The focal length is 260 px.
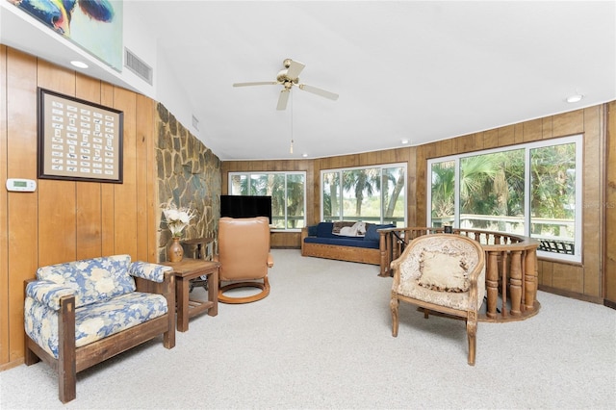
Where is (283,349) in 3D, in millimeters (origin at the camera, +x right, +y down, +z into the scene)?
(-204, 1205, 2154)

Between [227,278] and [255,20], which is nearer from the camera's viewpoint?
[255,20]

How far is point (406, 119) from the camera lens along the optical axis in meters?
4.35

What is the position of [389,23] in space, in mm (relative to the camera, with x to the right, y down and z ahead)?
(793, -1769, 2525)

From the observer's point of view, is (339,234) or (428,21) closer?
(428,21)

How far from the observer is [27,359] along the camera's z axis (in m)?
1.94

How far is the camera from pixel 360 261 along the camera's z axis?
5.34 m

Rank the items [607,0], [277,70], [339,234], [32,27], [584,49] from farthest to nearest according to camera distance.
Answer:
[339,234]
[277,70]
[584,49]
[607,0]
[32,27]

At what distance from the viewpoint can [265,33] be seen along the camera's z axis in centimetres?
285

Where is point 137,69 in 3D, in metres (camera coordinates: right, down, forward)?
(-1.71, -1.35, 2.59)

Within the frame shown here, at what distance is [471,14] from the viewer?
89.7 inches

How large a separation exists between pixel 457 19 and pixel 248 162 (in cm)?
566

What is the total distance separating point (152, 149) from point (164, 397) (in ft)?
7.64

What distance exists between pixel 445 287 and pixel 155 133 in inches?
132

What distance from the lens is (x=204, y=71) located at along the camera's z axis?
11.7 feet

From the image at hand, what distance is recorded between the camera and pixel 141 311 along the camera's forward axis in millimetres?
1979

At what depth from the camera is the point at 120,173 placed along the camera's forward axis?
2537 millimetres

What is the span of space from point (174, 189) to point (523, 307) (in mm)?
4347

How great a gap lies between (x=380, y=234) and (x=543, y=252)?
2315 mm

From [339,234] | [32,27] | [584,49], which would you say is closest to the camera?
[32,27]

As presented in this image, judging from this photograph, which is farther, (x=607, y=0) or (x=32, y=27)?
(x=607, y=0)

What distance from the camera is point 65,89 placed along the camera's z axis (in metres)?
2.15

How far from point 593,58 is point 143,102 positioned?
4497 millimetres
